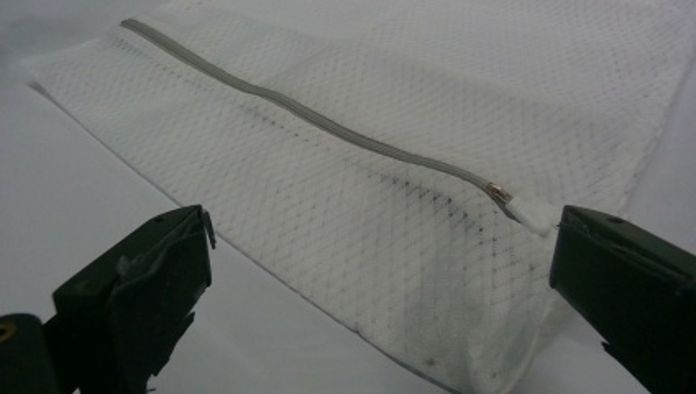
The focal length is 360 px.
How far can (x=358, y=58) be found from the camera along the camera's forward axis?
0.264 meters

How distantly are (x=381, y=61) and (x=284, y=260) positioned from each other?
0.167 meters

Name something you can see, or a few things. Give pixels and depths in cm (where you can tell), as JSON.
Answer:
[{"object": "mesh", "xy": [378, 279]}, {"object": "bag", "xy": [394, 164], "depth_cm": 19.8}]

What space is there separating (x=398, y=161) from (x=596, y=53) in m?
0.173

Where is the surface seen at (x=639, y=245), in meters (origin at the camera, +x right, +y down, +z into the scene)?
(0.057, 0.009, 0.069)

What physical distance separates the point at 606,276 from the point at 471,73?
203mm

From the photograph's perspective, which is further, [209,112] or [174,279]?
[209,112]

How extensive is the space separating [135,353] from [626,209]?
203 millimetres

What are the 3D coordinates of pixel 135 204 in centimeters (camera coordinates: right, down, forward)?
(-11.7, 0.4, 19.6)

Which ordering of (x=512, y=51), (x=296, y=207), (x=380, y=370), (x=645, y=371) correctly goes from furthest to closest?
(x=512, y=51) > (x=296, y=207) > (x=380, y=370) > (x=645, y=371)

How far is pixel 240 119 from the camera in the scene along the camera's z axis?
23.2cm

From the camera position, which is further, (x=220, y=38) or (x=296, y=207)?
(x=220, y=38)

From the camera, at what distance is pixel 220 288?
163 millimetres

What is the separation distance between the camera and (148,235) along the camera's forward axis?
0.245 feet

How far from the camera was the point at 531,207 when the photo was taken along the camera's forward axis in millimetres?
170

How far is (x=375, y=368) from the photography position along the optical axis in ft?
0.457

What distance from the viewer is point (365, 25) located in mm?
294

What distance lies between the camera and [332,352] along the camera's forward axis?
5.67 inches
